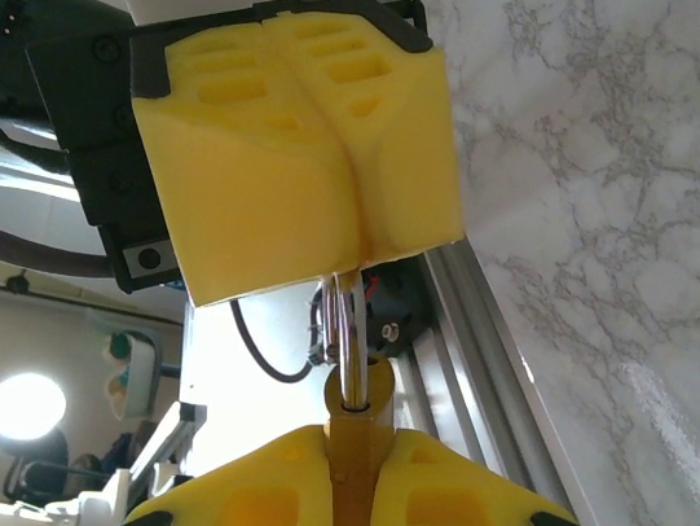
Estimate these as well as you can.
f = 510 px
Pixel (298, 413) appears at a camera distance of 19.2 inches.
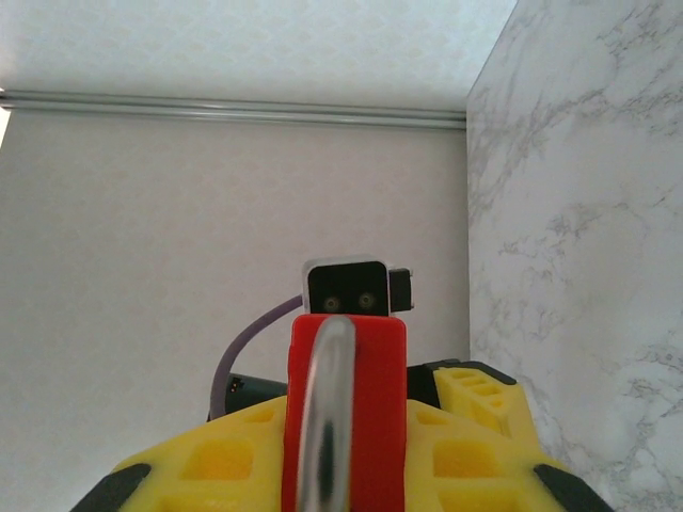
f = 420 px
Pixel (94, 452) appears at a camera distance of 29.1 inches.
